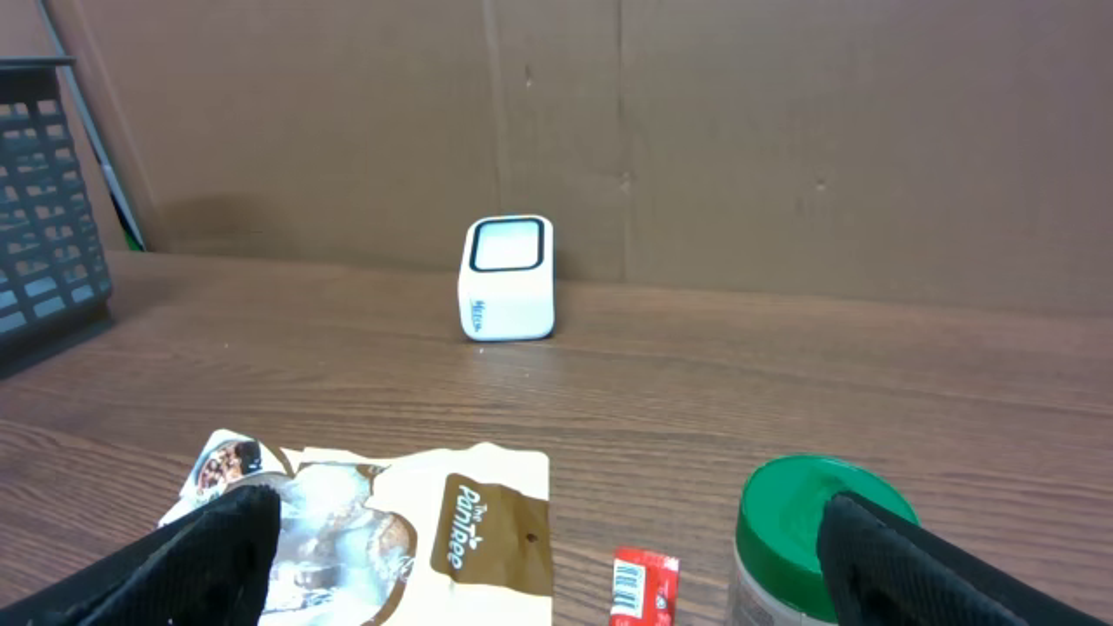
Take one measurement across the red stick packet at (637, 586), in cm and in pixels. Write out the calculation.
Real span ≈ 3.4 cm
Opposite edges: (613, 586), (677, 586)
Span in the image = 677 - 613 = 64 px
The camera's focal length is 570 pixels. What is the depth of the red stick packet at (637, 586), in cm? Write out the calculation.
Depth = focal length · real span / span in the image = 570 · 3.4 / 64 = 30.3 cm
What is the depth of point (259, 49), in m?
0.707
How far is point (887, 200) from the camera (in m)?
0.523
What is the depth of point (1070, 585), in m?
0.275
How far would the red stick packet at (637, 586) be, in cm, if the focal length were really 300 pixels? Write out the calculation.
Depth = focal length · real span / span in the image = 300 · 3.4 / 64 = 15.9 cm
